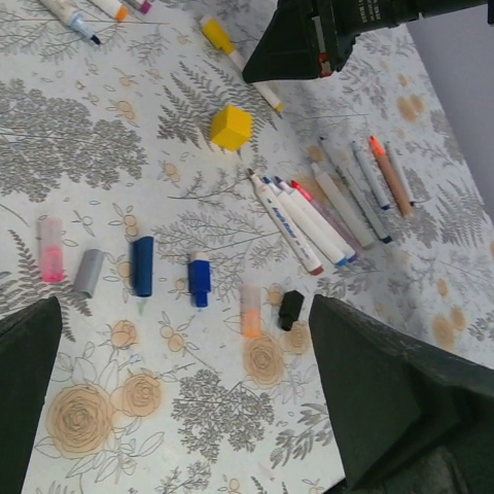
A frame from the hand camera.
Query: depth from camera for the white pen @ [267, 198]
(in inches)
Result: 15.2in
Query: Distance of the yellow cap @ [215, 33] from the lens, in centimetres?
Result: 42.3cm
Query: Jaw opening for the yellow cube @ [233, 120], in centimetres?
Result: 3.6cm
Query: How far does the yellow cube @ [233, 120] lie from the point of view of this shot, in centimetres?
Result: 36.9cm
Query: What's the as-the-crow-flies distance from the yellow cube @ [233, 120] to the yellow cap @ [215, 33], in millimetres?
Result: 115mm
